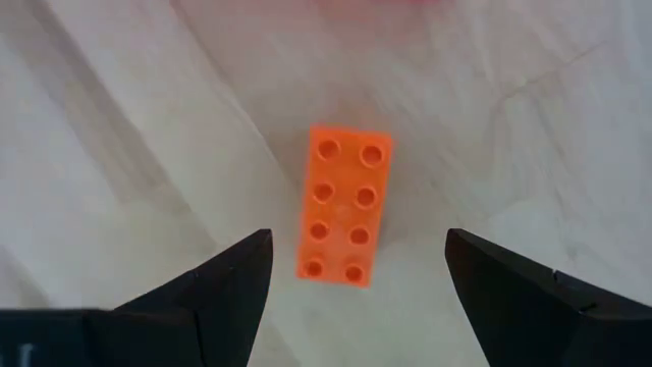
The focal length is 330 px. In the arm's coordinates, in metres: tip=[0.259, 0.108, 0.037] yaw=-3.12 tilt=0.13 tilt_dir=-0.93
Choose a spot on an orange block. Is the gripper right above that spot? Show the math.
Orange block: at (346, 204)
Where the gripper would land: (358, 219)
Error right in the image ~ -0.005 m
Error up in the image ~ 0.006 m
Image right, in the arm's axes = (cos(yaw), sin(yaw)) = (cos(-3.12), sin(-3.12)) = (-1.000, -0.022)
Image up, in the arm's axes = (-sin(yaw), cos(yaw)) = (0.022, -1.000)
Move = error right * image right + error up * image up = -0.005 * (-1.000, -0.022) + 0.006 * (0.022, -1.000) = (0.005, -0.006) m
Target = tip + move = (0.259, 0.108) + (0.005, -0.006) = (0.264, 0.102) m
Length of the move = sqrt(0.005**2 + (-0.006)**2) = 0.008 m
Lined up (within 0.02 m)? 0.008 < 0.02, so yes
